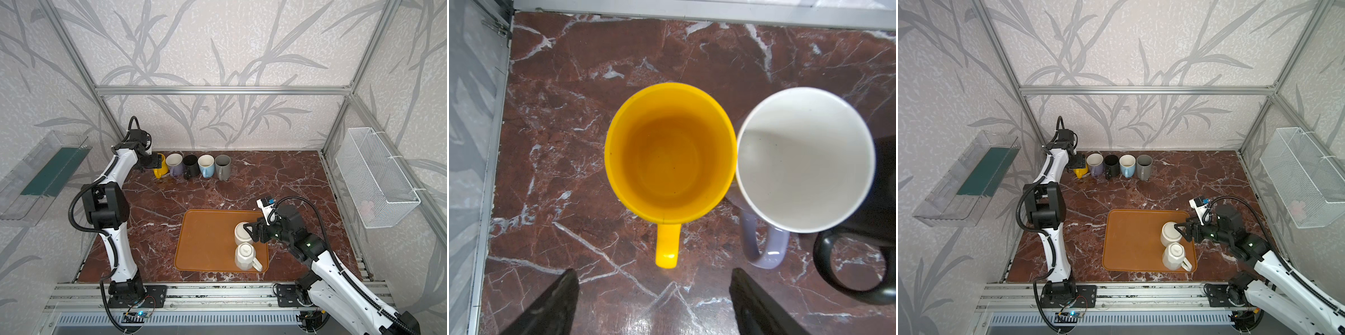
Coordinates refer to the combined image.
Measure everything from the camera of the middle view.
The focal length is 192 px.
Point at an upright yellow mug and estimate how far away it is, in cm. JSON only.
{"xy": [670, 154], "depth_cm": 20.8}
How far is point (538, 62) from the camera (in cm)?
22.9
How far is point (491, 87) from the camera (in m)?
0.28
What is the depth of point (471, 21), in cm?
24.2
